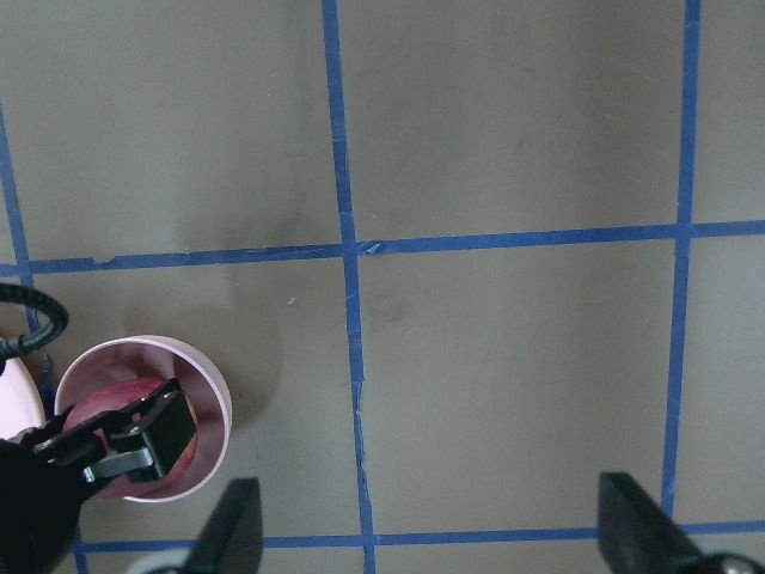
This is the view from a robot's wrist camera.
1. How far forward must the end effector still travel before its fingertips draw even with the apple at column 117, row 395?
19.2 centimeters
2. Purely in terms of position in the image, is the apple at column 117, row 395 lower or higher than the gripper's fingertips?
Higher
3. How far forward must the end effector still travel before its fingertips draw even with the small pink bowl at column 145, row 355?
23.4 centimeters
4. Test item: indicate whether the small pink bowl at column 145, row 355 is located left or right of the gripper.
Left
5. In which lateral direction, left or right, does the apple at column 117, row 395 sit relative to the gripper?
Left
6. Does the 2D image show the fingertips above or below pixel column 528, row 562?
Above
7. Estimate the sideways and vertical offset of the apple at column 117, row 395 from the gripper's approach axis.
Left 18.6 centimeters, then down 3.1 centimeters
